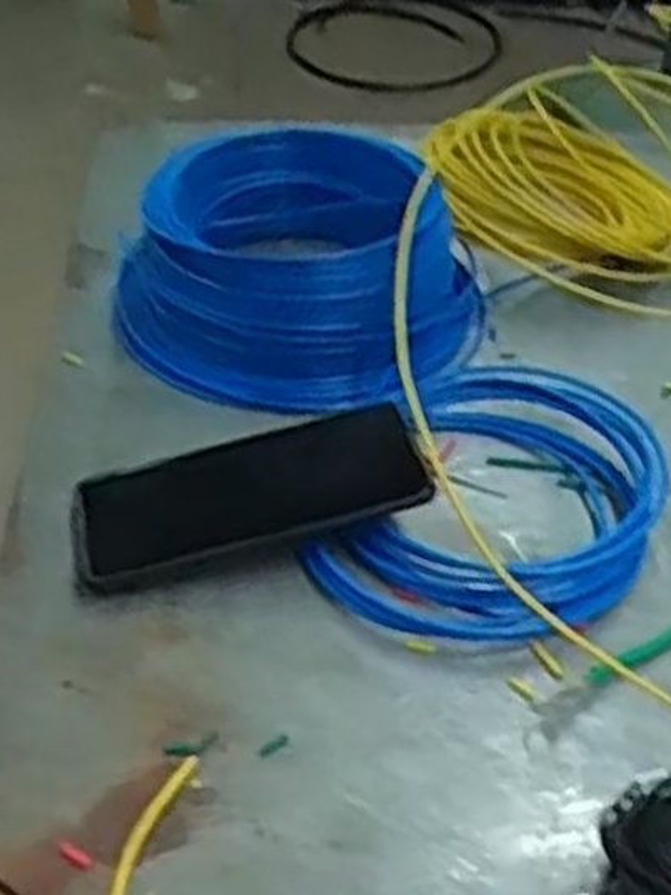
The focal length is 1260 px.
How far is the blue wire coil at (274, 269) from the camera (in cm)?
71.5
